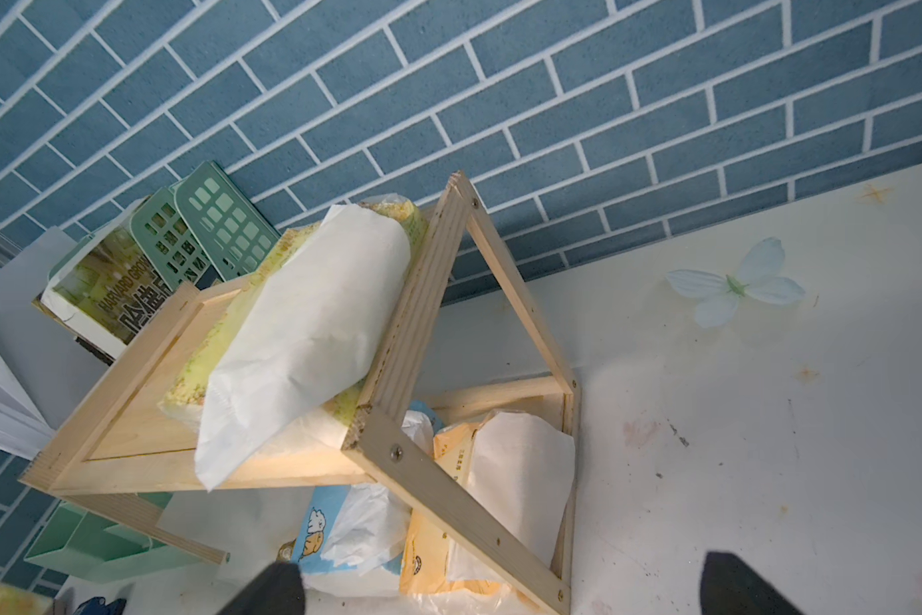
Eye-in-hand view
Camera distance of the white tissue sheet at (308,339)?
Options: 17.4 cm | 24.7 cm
17.4 cm
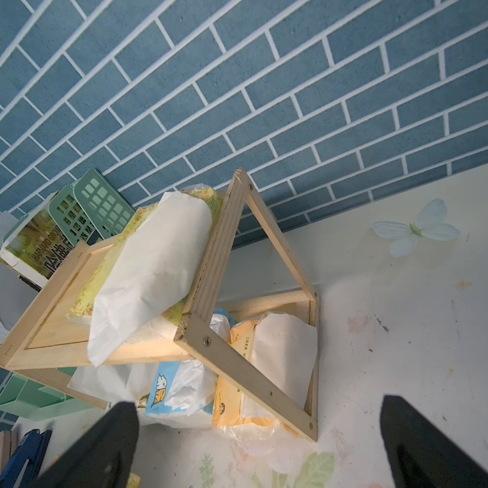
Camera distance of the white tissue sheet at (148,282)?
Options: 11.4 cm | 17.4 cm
17.4 cm
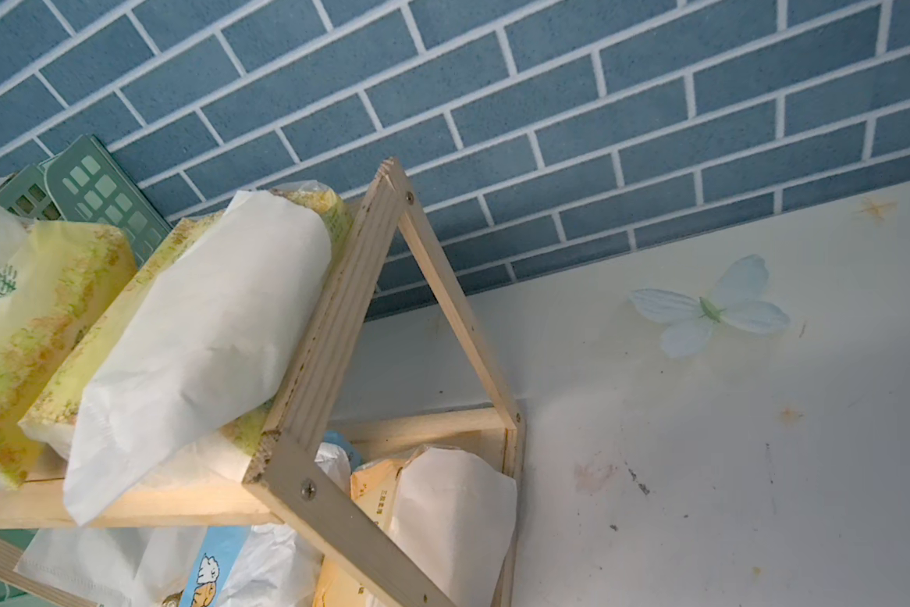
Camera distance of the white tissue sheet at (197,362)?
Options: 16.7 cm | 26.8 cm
16.7 cm
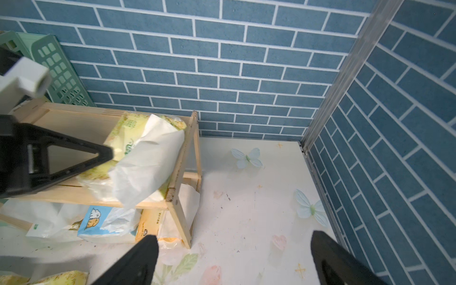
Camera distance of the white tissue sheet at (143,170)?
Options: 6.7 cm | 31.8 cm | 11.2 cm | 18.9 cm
18.9 cm
